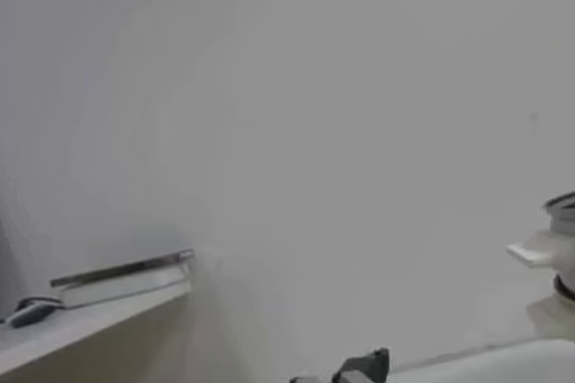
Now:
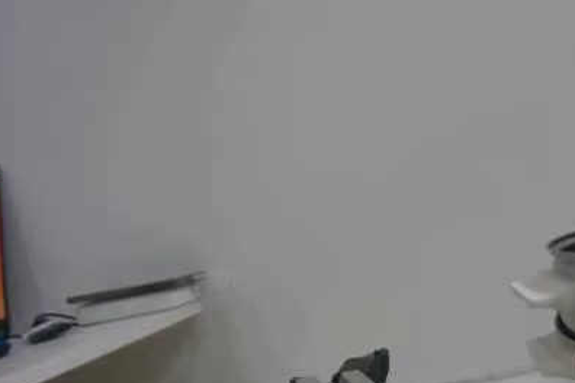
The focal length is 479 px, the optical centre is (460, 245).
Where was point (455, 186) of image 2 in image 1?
[446, 152]
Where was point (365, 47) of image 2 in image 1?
[346, 8]
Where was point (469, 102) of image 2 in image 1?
[458, 63]
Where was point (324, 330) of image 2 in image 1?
[318, 304]
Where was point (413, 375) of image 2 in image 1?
[410, 346]
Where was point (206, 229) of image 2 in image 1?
[191, 206]
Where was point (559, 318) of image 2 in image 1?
[559, 280]
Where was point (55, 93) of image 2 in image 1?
[21, 67]
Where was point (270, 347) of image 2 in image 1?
[264, 324]
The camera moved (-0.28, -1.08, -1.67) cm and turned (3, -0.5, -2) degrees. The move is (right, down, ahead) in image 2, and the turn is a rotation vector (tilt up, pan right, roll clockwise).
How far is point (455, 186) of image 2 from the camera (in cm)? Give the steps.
Match in image 1: (446, 152)
Lens distortion: small
Corrected for the turn = (446, 152) rotated by (-3, 0.5, 2) degrees = (453, 177)
Shift in y = 177 − 186 = -9 px, too small to triangulate
Estimated depth ≈ 69.7 cm
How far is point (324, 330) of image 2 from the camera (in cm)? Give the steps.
Match in image 1: (318, 304)
Lens distortion: small
Corrected for the turn = (318, 304) rotated by (-3, 0.5, 2) degrees = (319, 324)
Shift in y = 324 − 330 = -6 px, too small to triangulate
Estimated depth ≈ 70.7 cm
